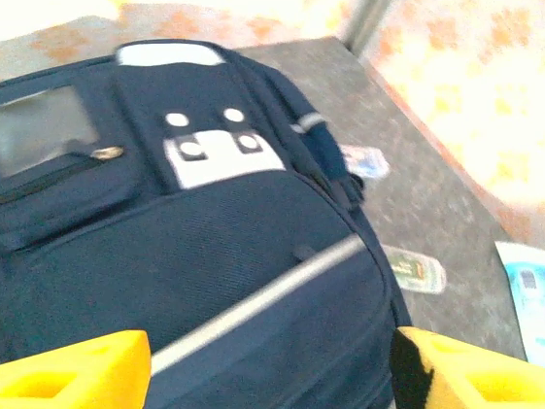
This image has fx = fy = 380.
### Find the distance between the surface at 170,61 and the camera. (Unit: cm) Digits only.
39.0

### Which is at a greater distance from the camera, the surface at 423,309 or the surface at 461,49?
surface at 461,49

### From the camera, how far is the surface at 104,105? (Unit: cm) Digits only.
33.8

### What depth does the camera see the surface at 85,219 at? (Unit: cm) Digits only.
27.0

